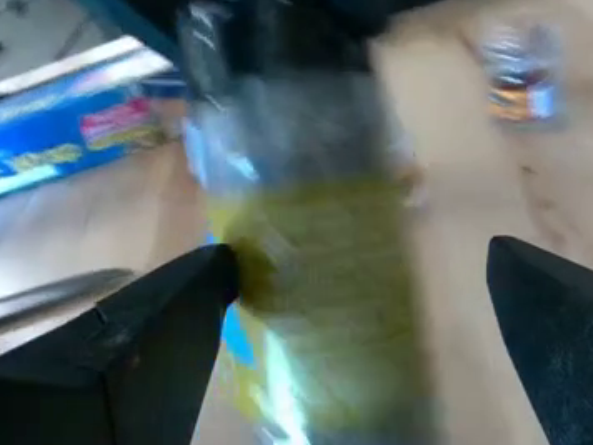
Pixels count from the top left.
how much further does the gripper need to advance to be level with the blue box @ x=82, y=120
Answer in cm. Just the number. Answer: 30.3
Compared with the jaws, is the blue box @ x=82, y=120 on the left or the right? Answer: left
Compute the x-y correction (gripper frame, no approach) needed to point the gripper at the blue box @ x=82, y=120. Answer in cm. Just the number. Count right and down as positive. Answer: -18.6, 5.1
